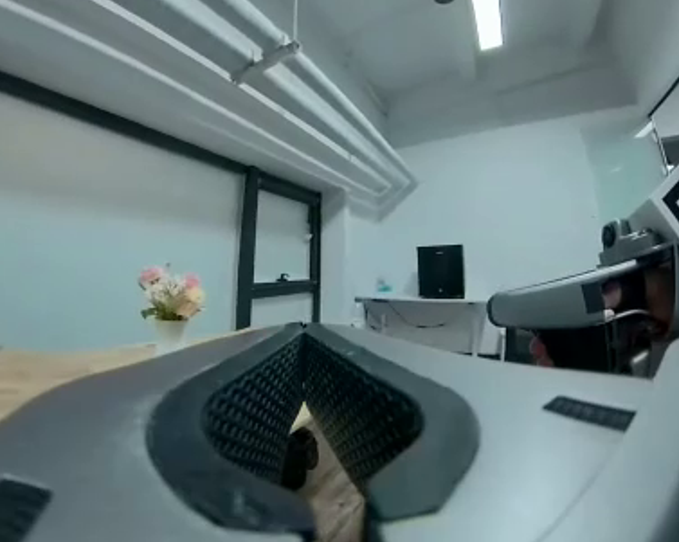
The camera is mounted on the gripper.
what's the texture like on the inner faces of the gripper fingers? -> Black raised grid-like texture
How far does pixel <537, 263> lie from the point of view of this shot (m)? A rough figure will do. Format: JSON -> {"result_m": 2.6}
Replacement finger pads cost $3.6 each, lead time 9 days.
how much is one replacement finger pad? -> One replacement finger pad costs $3.6.
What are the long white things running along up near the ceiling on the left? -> They look like white pipes.
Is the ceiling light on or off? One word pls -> On
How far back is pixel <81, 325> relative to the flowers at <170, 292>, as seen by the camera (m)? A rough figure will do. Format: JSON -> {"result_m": 0.5}
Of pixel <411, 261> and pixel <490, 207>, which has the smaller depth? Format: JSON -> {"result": "pixel <490, 207>"}
